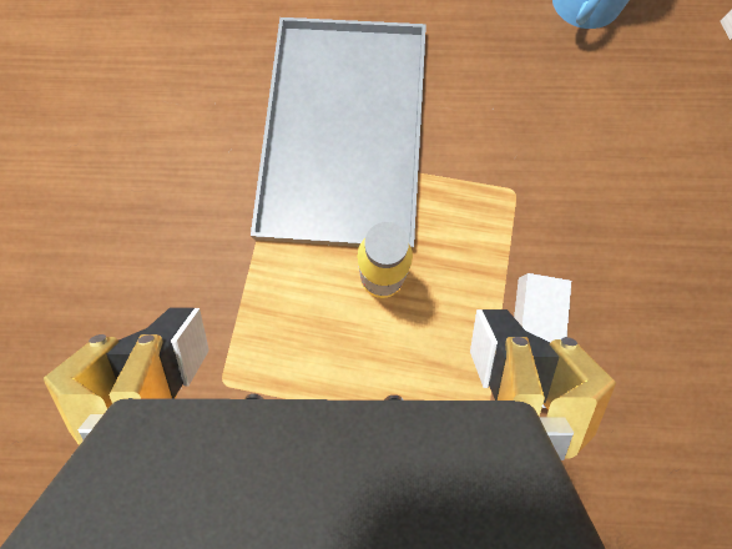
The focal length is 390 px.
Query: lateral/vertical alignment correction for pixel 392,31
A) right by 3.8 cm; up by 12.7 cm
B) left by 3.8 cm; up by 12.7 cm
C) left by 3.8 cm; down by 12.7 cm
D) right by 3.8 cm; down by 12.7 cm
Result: A)
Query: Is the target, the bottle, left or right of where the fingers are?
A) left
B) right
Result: B)
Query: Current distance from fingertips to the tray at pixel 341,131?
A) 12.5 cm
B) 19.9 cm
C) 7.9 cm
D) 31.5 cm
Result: D)
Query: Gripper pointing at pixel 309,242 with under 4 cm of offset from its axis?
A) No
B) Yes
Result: A)
